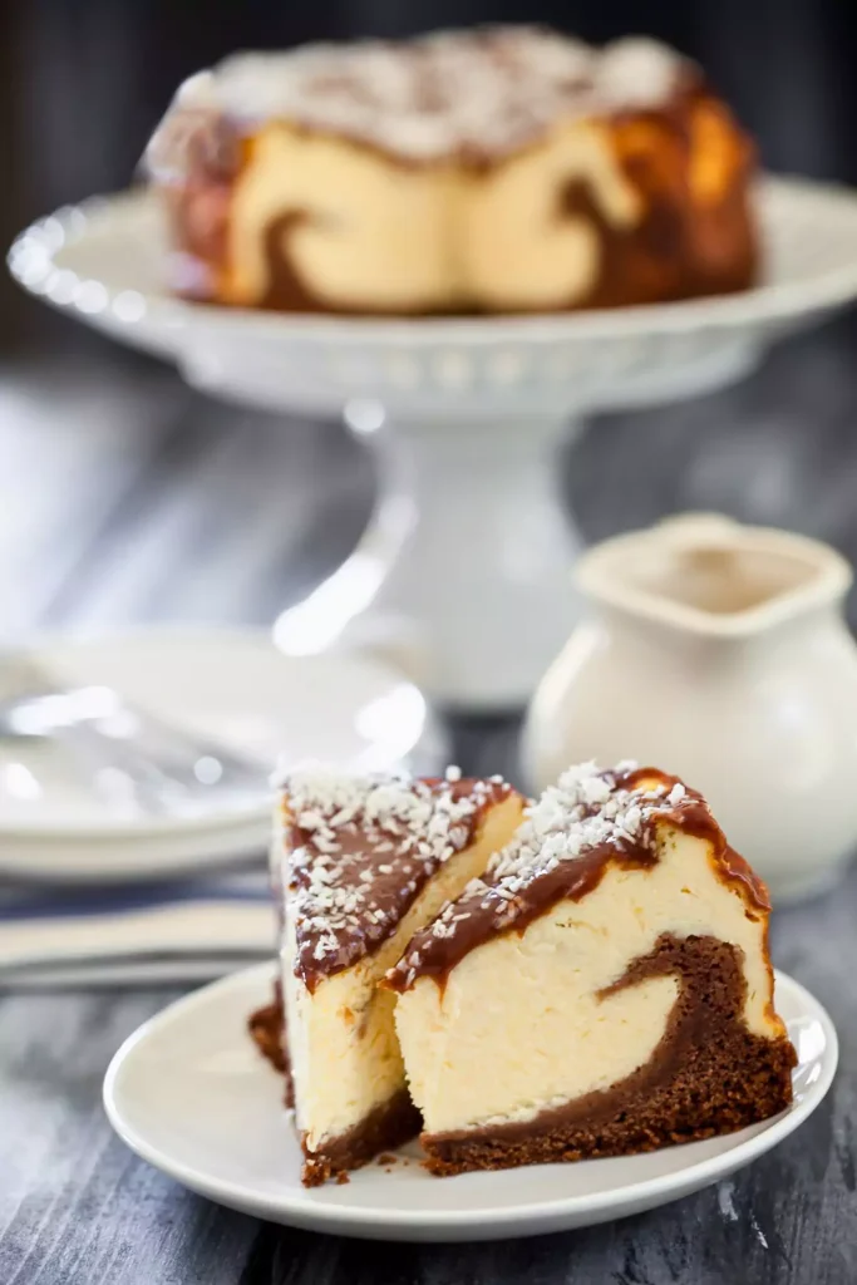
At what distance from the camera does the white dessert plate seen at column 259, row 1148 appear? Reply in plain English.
The range from the camera to the white dessert plate seen at column 259, row 1148 is 75.0 cm.

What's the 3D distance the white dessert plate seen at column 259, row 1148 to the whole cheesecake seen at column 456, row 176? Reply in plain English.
Taking depth into account, the white dessert plate seen at column 259, row 1148 and the whole cheesecake seen at column 456, row 176 are 43.3 cm apart.

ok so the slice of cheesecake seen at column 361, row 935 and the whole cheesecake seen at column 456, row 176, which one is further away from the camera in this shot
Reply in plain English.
As for the slice of cheesecake seen at column 361, row 935 and the whole cheesecake seen at column 456, row 176, the farther away is the whole cheesecake.

